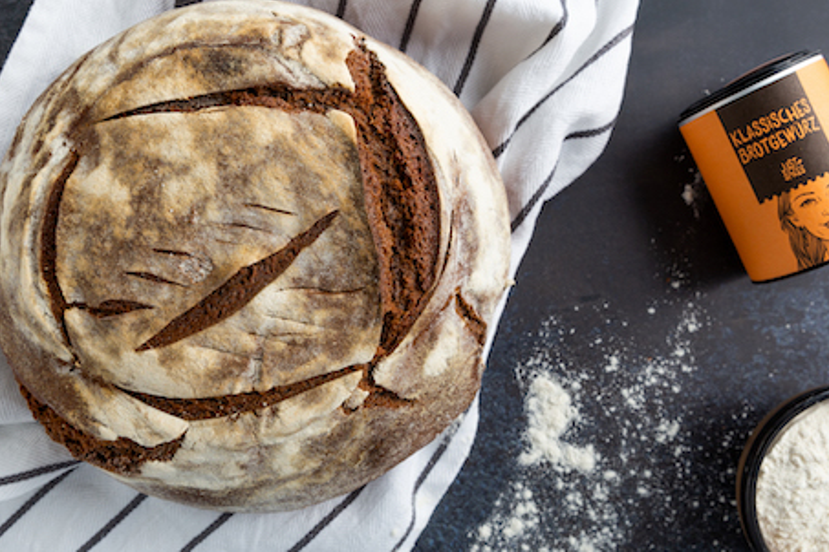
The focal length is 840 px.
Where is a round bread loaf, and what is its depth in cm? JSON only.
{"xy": [247, 256], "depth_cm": 28.7}
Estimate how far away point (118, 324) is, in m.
0.292
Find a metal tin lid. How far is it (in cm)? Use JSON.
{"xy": [749, 81], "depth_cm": 37.9}
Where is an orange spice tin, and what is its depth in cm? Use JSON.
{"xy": [787, 167], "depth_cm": 38.2}
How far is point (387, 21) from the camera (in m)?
0.383
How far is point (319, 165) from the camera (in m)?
0.290
